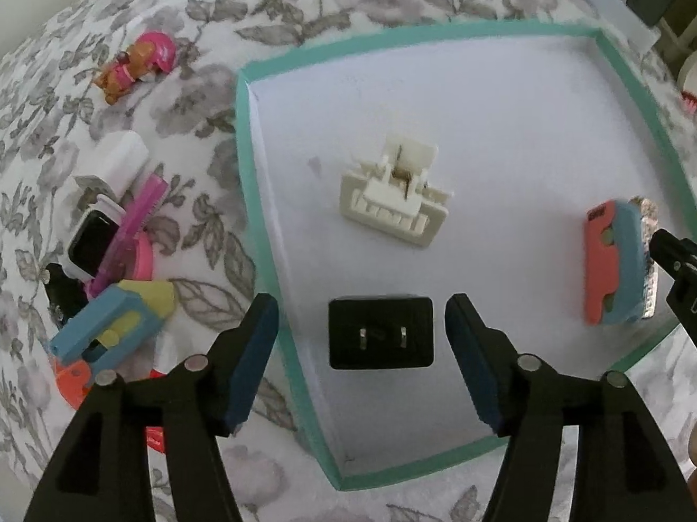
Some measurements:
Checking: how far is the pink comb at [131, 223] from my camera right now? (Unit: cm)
14.9cm.

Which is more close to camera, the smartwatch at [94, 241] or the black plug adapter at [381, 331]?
The black plug adapter.

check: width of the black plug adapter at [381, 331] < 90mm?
Yep.

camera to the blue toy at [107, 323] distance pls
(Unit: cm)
12.7cm.

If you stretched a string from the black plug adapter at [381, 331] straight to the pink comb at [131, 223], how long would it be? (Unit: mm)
145mm.

